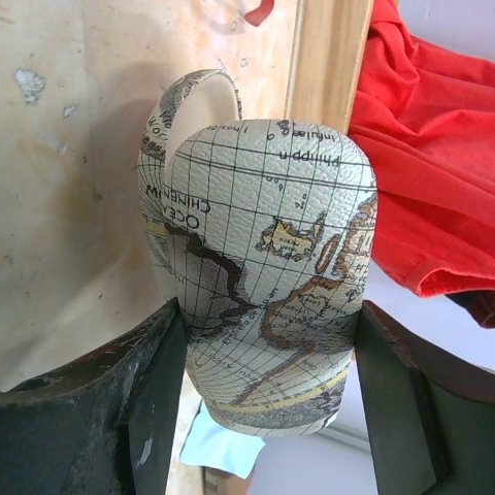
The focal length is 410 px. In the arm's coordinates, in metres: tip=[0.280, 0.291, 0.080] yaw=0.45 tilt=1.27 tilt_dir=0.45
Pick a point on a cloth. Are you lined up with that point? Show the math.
Cloth: at (494, 157)
Going straight down, the gripper lands at: (114, 260)
Gap right in the image ~ 0.303 m
Gap up in the image ~ -0.117 m, after correcting for the viewing angle (in raw pixels, the point is above the landing spot)
Image right, in the arm's axes = (cos(yaw), sin(yaw)) = (cos(0.45), sin(0.45)) = (0.900, 0.435)
Image up, in the arm's axes = (-sin(yaw), cos(yaw)) = (-0.435, 0.900)
Move = gap right * image right + gap up * image up = 0.303 * (0.900, 0.435) + (-0.117) * (-0.435, 0.900) = (0.324, 0.027) m
Target = tip + move = (0.280, 0.291) + (0.324, 0.027) = (0.604, 0.318) m
Distance to move = sqrt(0.324**2 + 0.027**2) = 0.325 m
Lined up (within 0.02 m)? 0.325 >= 0.02, so no
